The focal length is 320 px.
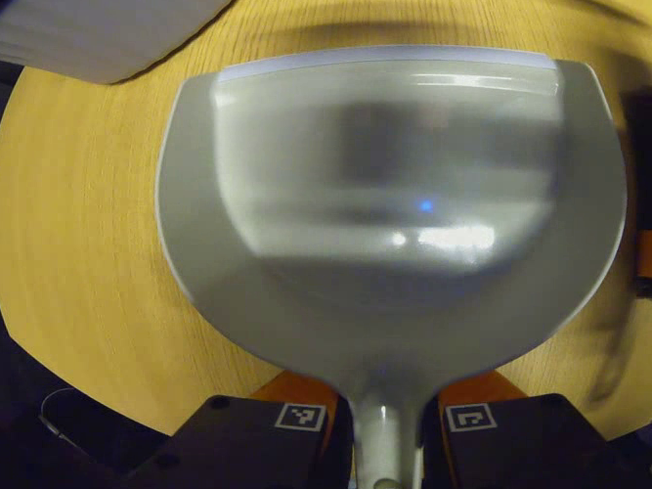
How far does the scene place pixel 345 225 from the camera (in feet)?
0.407

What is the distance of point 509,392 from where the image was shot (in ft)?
0.249

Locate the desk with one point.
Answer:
(82, 261)

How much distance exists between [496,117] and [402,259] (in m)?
0.076

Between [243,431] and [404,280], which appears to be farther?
[404,280]

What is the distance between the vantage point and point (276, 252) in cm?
13.3

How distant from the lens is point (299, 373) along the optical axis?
10.3 centimetres

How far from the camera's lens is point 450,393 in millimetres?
83

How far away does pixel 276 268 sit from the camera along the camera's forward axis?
135mm

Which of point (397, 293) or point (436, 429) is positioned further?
point (397, 293)

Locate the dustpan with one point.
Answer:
[387, 200]

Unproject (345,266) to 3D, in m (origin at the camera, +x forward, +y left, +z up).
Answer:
(0.128, -0.008, -0.010)

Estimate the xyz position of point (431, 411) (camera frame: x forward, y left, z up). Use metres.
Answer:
(0.080, -0.030, -0.060)

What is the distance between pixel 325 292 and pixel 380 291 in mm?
24

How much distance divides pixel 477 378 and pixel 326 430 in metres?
0.056

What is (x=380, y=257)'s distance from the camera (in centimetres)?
12.4

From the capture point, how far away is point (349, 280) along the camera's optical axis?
0.128 meters

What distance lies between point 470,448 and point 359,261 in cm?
9.0

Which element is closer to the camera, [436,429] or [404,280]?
[436,429]
